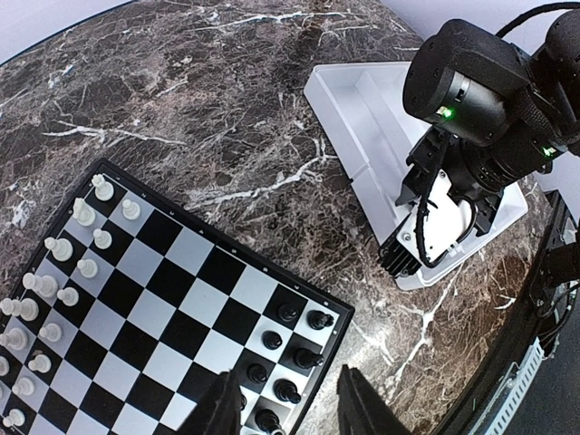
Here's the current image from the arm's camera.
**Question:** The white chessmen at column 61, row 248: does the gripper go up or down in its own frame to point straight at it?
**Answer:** down

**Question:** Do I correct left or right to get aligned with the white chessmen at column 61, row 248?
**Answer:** left

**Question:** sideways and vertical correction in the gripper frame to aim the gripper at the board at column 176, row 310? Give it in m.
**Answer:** 0.091 left, 0.079 down

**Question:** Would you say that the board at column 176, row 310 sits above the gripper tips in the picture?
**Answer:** yes

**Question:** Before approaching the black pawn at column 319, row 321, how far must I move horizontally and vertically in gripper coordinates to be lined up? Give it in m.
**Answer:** 0.027 right, 0.091 down

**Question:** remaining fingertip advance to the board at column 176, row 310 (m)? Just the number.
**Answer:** 0.125

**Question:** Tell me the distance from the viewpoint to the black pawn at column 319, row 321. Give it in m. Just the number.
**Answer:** 0.248

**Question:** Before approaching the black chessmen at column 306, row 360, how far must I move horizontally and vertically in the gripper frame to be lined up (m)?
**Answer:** 0.017 right, 0.118 down

